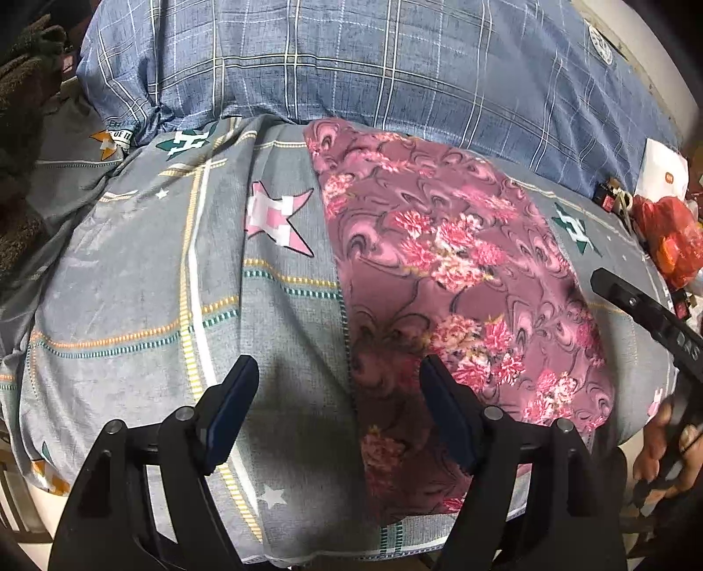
I want to know how far point <256, 351> is from the camera. Tell me briefly. The camera is 15 centimeters from point <256, 351>.
If I'm looking through this camera, how far away is point <370, 173>? Tell me briefly. The depth is 19 centimeters.
Need to know the nearer one: point <303, 256> or the blue plaid pillow seen at <374, 66>. Tell me briefly. Point <303, 256> is the nearer one.
Range to the grey patterned bedsheet seen at <132, 281>? Tell me briefly. It's roughly 18 centimeters from the lens.
